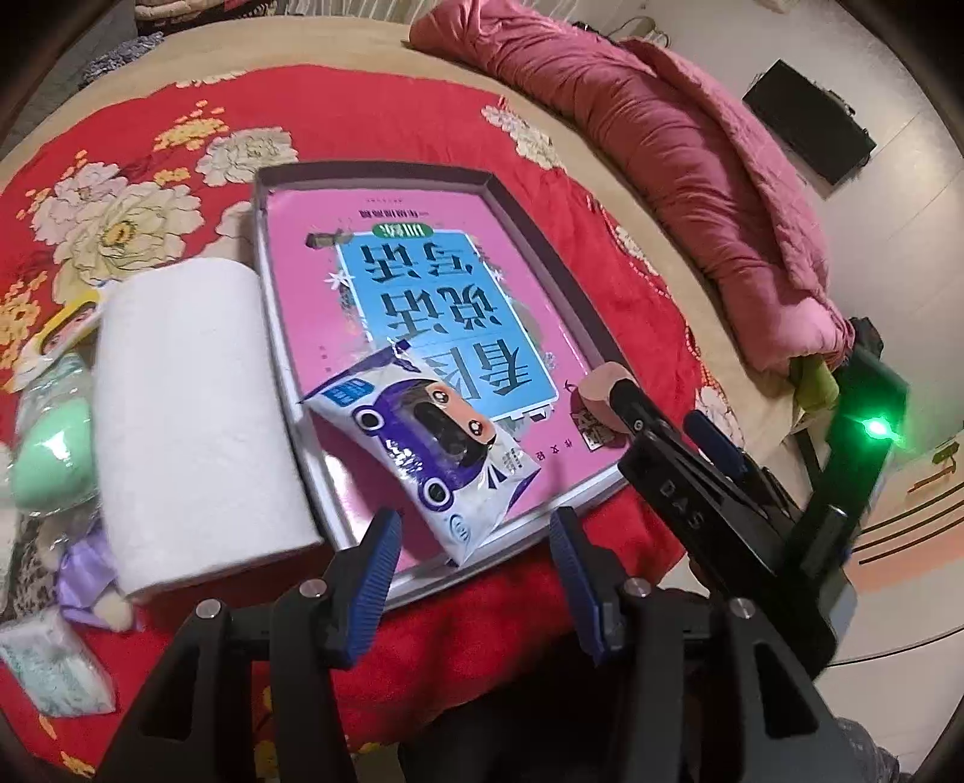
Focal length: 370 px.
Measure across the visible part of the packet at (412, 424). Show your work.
Actual size ≈ 10.8 cm
Endpoints: (355, 365), (502, 519)
Size in pixels = √((502 − 355)² + (519 − 365)²) = 213 px
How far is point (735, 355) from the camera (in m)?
0.45
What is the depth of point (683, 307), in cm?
42.0
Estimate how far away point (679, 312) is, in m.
0.39
